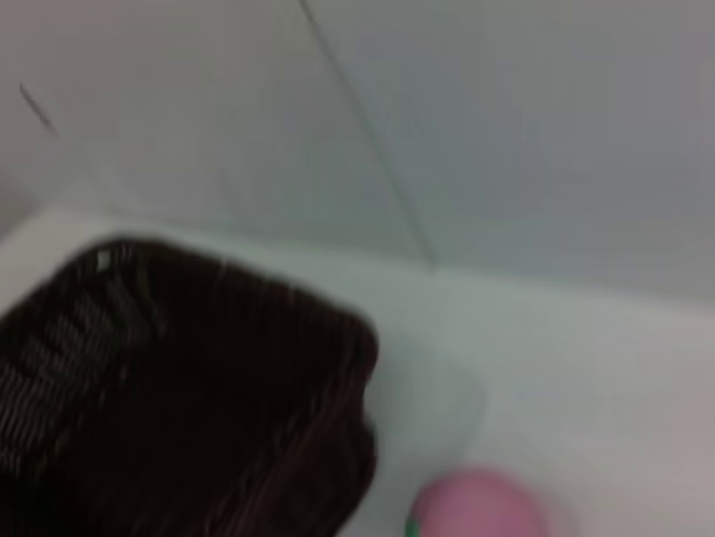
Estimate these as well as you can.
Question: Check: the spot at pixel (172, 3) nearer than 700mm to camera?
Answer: yep

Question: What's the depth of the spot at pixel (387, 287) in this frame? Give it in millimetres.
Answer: 596mm

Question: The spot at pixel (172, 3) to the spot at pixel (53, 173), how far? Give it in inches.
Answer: 15.4in

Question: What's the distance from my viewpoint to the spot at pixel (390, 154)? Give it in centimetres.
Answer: 50.0cm

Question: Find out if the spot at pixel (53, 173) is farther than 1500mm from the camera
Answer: nope

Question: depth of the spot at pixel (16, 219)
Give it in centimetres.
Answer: 97.9cm

